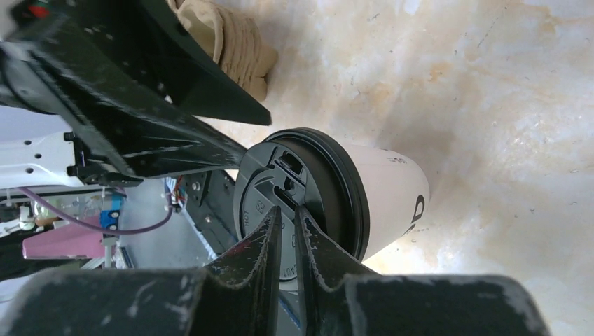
From the lens, the surface at [124, 161] is about 0.180 meters away.
From the viewpoint of this photo, the surface at [400, 255] is 0.237 meters away.
The surface at [284, 304] is farther from the camera than the surface at [307, 131] by 0.188 meters.
